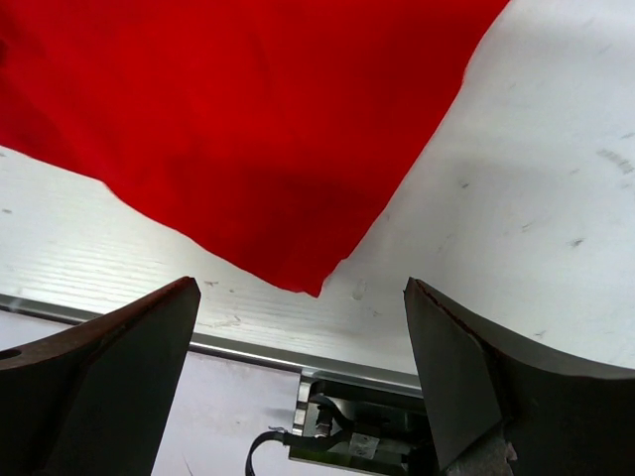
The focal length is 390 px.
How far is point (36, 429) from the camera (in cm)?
6.4
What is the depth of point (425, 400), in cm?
12.5
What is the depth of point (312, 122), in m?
0.144
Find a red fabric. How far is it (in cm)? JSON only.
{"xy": [261, 126], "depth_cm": 14.8}
